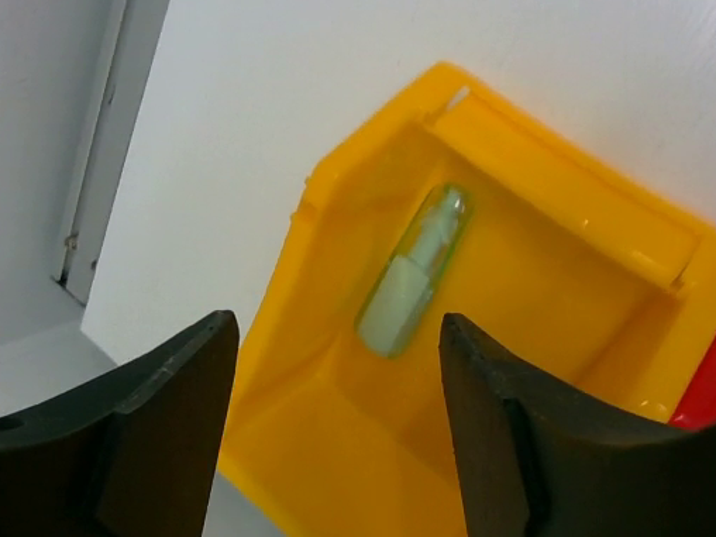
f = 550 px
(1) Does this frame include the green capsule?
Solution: Yes.
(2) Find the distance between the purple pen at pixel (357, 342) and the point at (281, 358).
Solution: I'd need a view that shows the purple pen, and this one doesn't.
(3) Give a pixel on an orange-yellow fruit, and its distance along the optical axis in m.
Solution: I can't spot any orange-yellow fruit.
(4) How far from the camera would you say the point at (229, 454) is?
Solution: 0.226 m.
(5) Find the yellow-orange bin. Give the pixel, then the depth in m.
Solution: (565, 274), 0.217 m
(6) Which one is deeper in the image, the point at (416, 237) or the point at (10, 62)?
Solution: The point at (10, 62).
